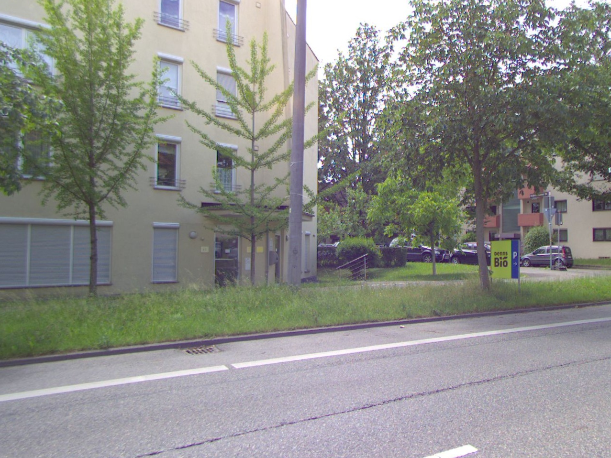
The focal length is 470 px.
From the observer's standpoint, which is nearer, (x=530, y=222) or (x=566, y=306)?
(x=566, y=306)

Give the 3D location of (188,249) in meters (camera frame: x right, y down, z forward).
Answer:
(-4.31, 0.75, 17.89)

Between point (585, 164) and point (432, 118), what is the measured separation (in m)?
33.7

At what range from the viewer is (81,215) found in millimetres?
16027

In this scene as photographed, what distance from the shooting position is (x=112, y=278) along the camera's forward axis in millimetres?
16520

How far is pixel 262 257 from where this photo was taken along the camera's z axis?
64.0ft

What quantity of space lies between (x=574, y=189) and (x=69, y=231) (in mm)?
35837

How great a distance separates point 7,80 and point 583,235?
4626cm

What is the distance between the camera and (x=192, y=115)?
711 inches

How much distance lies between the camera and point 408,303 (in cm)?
1007

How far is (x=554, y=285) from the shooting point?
42.0ft

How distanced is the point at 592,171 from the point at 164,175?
39.9m

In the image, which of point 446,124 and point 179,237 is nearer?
point 446,124

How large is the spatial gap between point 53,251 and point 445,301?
40.7 feet

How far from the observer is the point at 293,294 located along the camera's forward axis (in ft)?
34.6

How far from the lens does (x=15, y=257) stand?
15178mm

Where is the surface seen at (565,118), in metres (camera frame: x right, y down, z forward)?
(5.75, -2.36, 10.03)

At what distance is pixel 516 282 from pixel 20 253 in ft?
49.0

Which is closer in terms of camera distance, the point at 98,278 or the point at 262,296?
the point at 262,296

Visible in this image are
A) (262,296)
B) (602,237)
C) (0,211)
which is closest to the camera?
(262,296)

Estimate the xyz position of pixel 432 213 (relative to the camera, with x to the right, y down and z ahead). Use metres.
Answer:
(4.83, -0.57, 17.56)

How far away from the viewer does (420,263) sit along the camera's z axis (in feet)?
84.1

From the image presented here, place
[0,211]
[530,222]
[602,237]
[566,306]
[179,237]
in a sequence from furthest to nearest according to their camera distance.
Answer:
[530,222] → [602,237] → [179,237] → [0,211] → [566,306]
